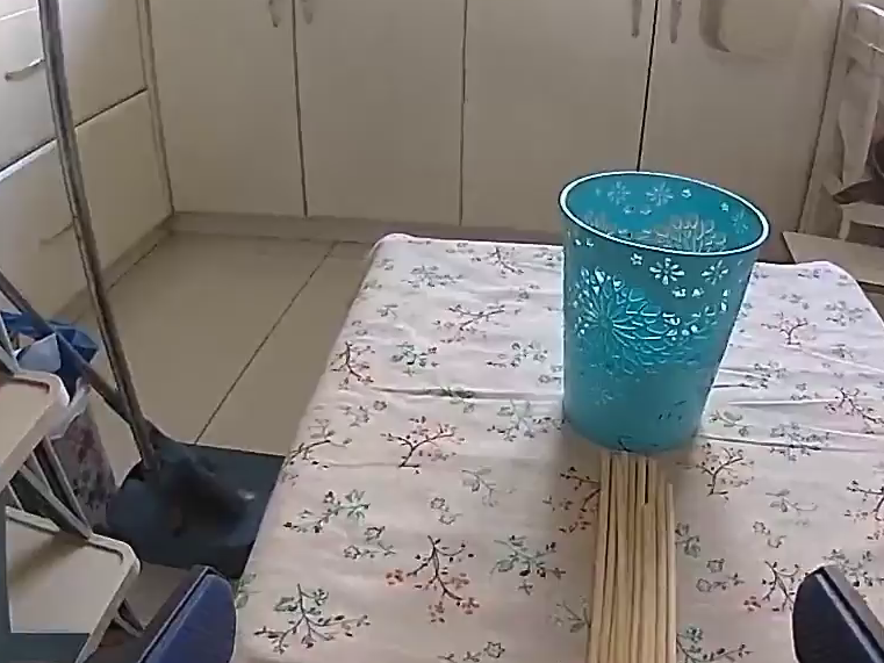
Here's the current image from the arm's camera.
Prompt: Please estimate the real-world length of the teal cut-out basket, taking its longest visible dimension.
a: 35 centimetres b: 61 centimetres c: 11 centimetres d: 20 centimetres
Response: d

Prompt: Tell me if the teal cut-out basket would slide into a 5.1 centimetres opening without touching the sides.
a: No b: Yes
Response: a

